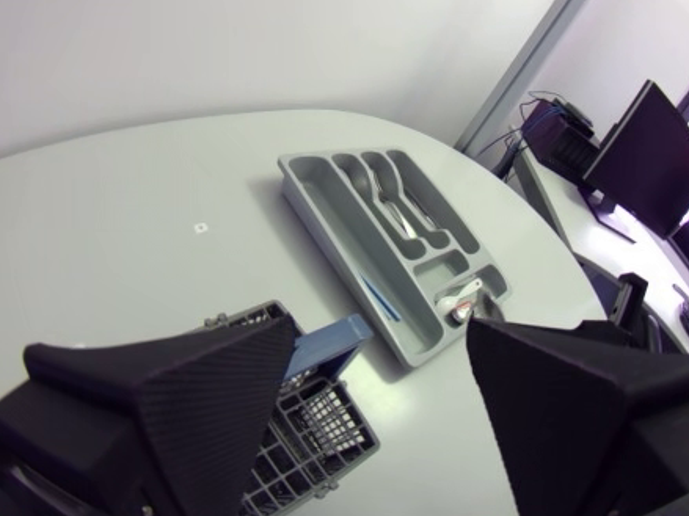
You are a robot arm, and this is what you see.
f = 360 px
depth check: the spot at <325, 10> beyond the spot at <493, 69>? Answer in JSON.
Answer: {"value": false}
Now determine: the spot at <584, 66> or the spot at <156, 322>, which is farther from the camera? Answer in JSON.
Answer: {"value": "spot at <584, 66>"}
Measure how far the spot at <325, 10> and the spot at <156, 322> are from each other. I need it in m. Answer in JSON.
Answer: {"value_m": 0.612}
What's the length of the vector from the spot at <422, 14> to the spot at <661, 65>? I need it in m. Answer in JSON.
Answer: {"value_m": 1.571}
